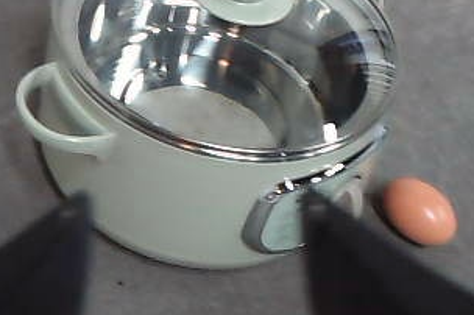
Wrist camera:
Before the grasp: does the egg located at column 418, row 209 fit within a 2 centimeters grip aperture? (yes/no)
No.
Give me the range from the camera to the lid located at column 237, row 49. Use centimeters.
About 58.4 centimeters.
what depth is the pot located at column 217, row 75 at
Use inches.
About 23.5 inches.
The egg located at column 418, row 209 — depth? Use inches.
About 20.6 inches.
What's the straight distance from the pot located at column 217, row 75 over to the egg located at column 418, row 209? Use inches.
About 7.5 inches.
